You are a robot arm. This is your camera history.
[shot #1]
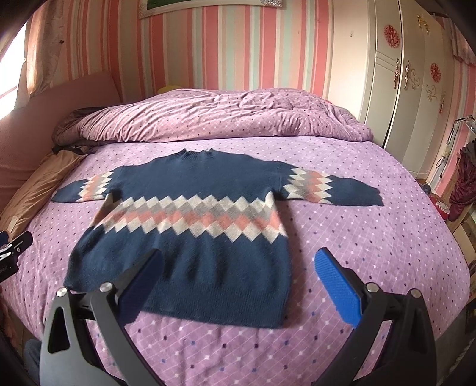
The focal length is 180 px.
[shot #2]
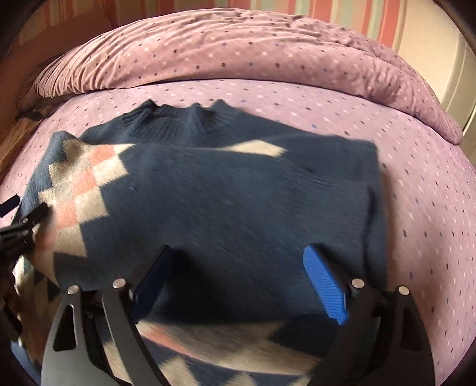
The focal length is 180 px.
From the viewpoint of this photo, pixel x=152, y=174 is 0.141 m away.
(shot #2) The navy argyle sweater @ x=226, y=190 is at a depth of 0.127 m.
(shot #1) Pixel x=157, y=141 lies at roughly 0.837 m from the camera.
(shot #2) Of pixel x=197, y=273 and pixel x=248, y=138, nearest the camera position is pixel x=197, y=273.
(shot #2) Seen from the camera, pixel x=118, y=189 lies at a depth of 0.136 m.
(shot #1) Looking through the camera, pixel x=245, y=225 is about 0.431 m away.
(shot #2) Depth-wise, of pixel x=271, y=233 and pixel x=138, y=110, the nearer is pixel x=271, y=233.
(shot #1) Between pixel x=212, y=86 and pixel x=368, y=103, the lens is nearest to pixel x=368, y=103.
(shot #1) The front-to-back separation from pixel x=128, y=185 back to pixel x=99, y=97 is 0.585 m.
